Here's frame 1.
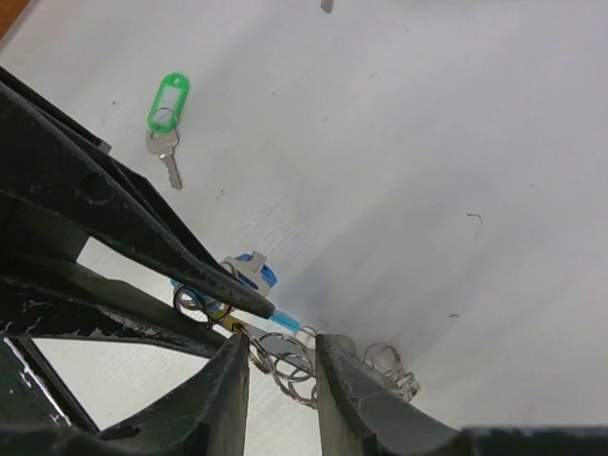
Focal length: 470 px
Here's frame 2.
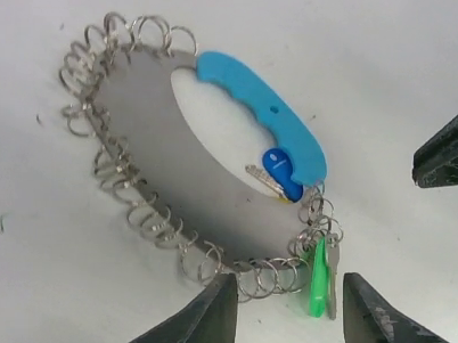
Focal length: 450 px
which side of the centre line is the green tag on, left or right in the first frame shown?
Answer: left
